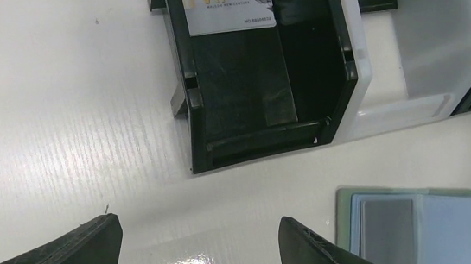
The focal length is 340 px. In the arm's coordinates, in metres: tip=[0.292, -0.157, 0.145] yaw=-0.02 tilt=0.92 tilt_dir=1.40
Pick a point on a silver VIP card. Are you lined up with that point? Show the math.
Silver VIP card: at (226, 8)
Where the gripper would land if lowered straight down: (171, 205)
Gap right in the image ≈ 0.045 m
Gap up in the image ≈ 0.170 m
Image right, in the arm's axes = (cos(yaw), sin(yaw)) = (cos(-0.02), sin(-0.02)) = (1.000, -0.020)
Image up, in the arm's axes = (-sin(yaw), cos(yaw)) = (0.020, 1.000)
Move = gap right × image right + gap up × image up = 0.045 × (1.000, -0.020) + 0.170 × (0.020, 1.000) = (0.048, 0.169) m
Target = tip + move = (0.292, -0.157) + (0.048, 0.169) = (0.340, 0.012) m
Distance to move = √(0.048² + 0.169²) = 0.176 m
Lined up (within 0.02 m)? 0.176 ≥ 0.02, so no
